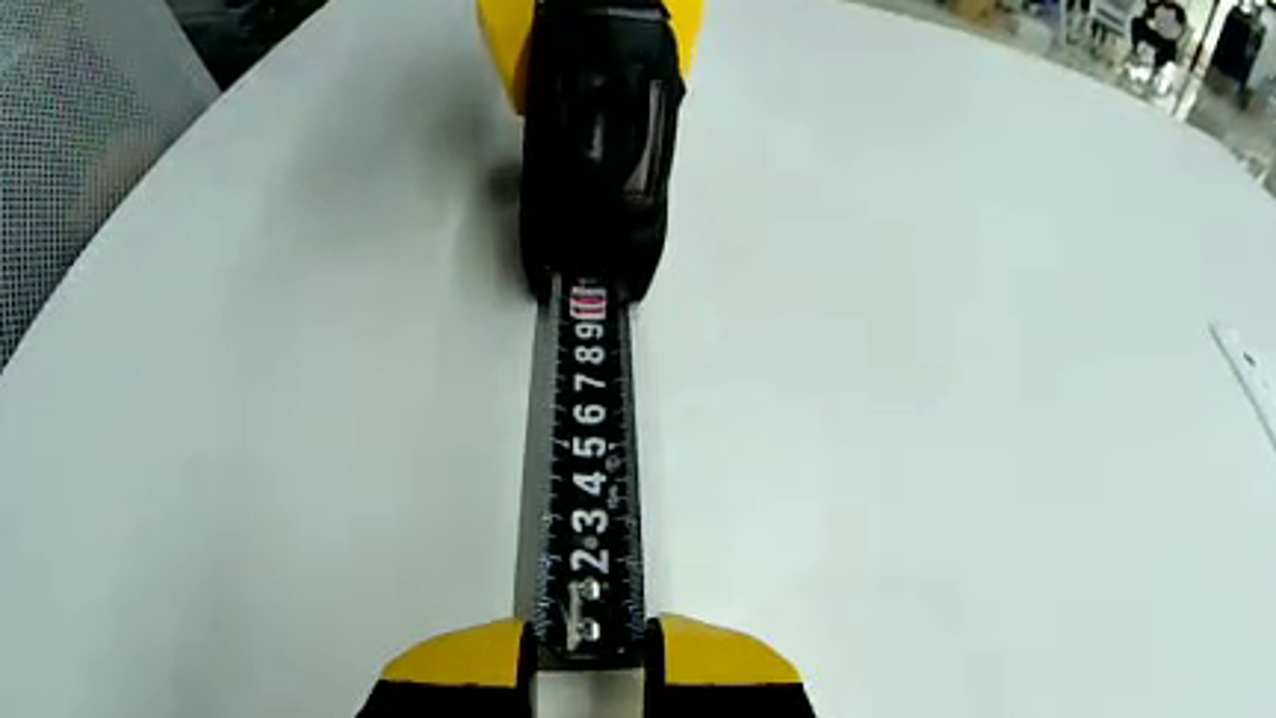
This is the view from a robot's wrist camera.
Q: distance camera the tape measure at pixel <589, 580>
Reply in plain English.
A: Roughly 12.4 cm from the viewpoint.
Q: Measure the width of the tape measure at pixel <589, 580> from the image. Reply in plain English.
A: About 2.1 cm, judging by the image.
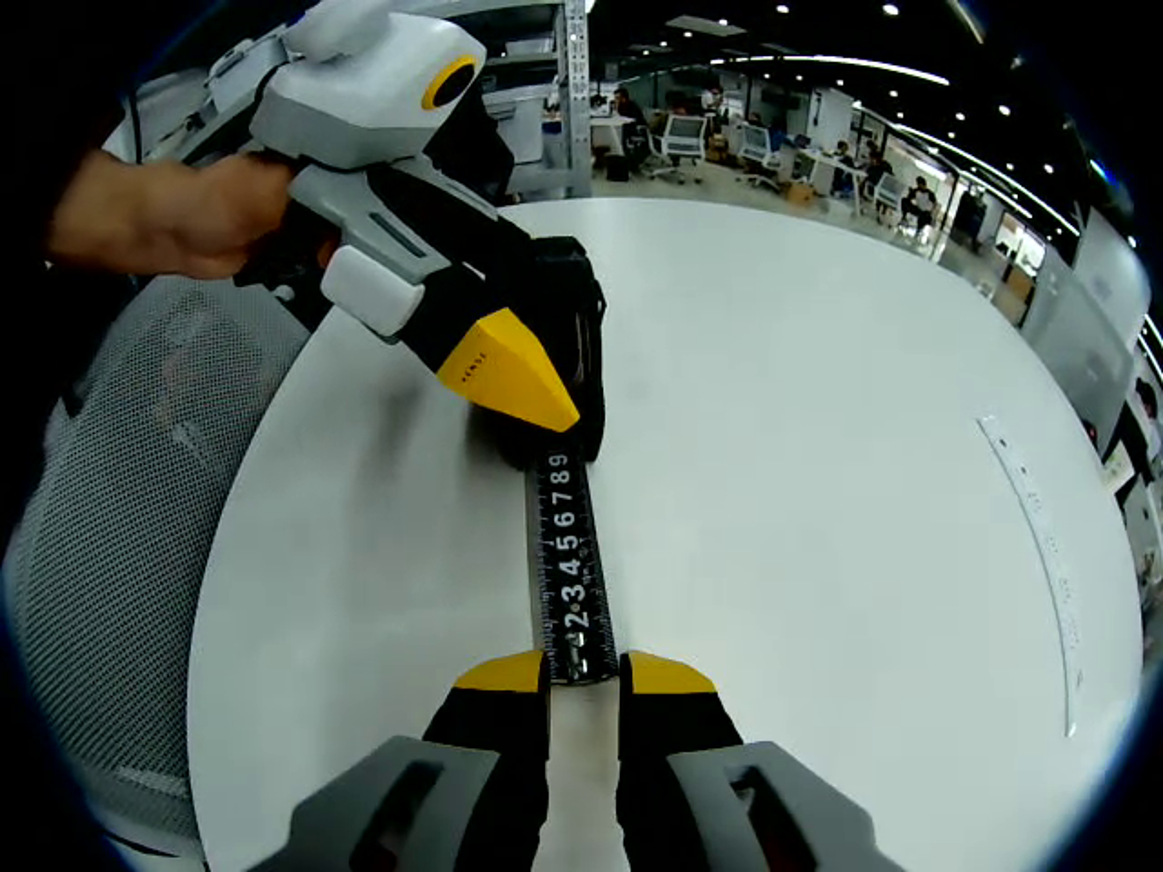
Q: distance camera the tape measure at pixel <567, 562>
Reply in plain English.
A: Roughly 12.7 cm from the viewpoint.
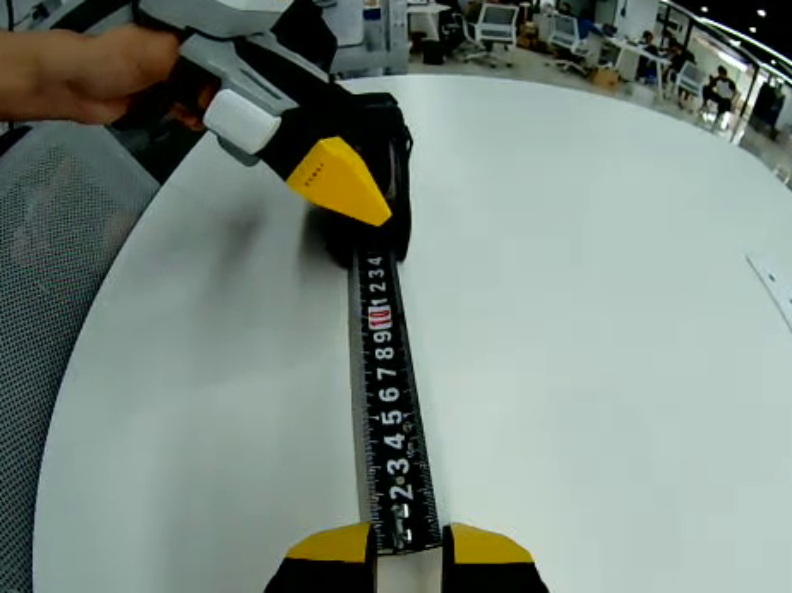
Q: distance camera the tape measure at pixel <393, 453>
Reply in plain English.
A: Roughly 12.5 cm from the viewpoint.
